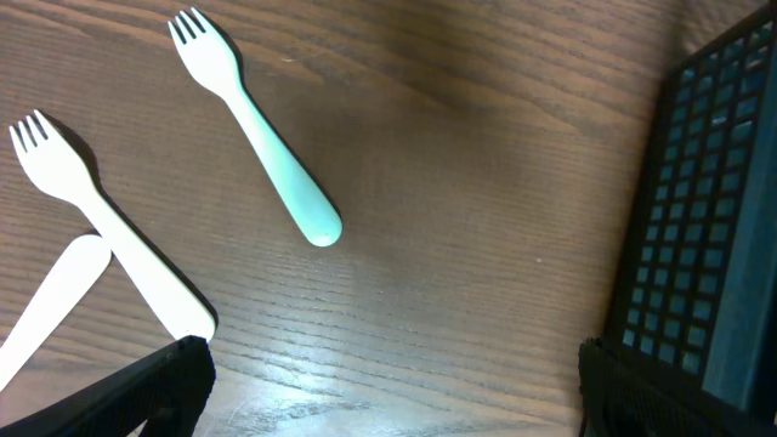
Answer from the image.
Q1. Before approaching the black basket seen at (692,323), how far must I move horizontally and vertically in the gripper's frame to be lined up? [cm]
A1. Shift 13.9 cm right and 5.0 cm down.

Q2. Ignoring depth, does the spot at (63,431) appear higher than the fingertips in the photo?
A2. No.

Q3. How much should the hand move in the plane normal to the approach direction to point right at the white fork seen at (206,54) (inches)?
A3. It's 4.0 in left and 2.3 in up in the gripper's frame.

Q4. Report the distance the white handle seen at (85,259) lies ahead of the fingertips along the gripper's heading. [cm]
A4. About 11.3 cm, forward only.

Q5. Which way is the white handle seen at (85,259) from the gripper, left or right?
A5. The white handle seen at (85,259)? left.

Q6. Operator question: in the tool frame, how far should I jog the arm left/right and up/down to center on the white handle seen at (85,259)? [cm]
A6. It's 16.9 cm left and 4.3 cm down.

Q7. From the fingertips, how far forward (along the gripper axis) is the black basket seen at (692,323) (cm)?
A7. The black basket seen at (692,323): 7.0 cm.

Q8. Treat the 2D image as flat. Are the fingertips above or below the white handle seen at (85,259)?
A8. The fingertips appear below the white handle seen at (85,259) in the 2D image.

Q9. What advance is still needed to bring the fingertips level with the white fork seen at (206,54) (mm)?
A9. That'd be 166 mm.

